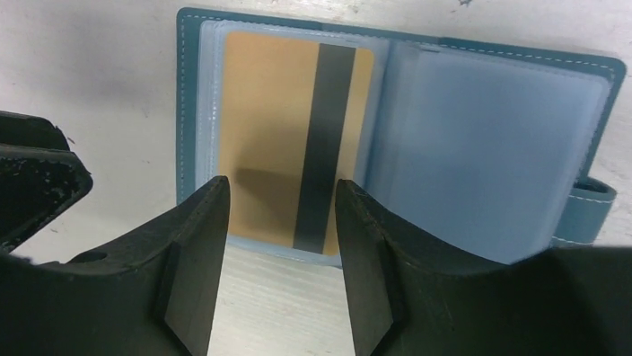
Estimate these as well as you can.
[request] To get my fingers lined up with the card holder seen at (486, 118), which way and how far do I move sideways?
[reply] 0.067 meters to the right
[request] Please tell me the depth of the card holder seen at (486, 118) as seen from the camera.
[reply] 0.126 meters
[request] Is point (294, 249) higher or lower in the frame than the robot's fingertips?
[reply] lower
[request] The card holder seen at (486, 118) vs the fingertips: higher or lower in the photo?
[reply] higher
